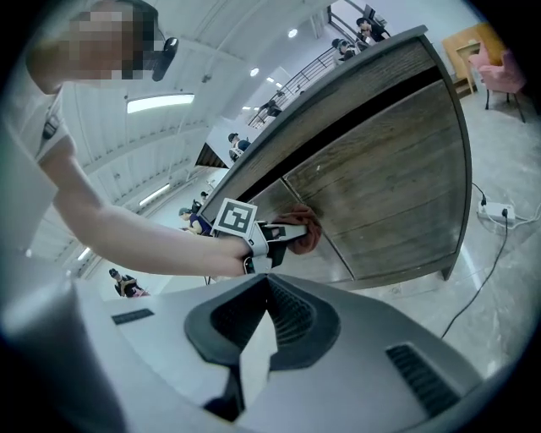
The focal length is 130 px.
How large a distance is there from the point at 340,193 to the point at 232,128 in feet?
12.473

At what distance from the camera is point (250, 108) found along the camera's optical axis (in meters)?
3.281

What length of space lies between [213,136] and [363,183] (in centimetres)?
413.0

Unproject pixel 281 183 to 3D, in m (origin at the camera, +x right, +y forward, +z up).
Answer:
(0.028, 0.280, 0.064)

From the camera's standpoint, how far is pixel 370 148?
168mm

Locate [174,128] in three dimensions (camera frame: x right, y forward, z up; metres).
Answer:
(-2.159, 2.194, 1.911)

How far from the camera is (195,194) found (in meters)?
4.609

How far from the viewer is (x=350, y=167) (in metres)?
0.203

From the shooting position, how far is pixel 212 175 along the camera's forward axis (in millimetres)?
5035

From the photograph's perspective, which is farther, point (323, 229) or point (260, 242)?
point (323, 229)

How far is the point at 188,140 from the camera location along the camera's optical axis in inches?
117.05

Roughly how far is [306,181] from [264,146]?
0.361 ft

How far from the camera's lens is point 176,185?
13.790 feet

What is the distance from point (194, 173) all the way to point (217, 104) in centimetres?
300.5

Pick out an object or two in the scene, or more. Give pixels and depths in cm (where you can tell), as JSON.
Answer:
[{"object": "cabinet door", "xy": [388, 186]}, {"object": "cloth", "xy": [314, 239], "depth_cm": 26.6}, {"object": "power strip", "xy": [494, 213]}]

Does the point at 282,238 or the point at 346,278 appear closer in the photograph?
the point at 282,238

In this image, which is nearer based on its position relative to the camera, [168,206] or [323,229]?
[323,229]

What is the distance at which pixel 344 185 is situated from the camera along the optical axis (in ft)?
0.745
